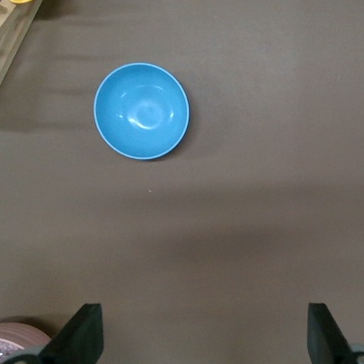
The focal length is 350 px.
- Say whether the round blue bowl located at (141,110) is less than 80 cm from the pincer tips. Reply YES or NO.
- YES
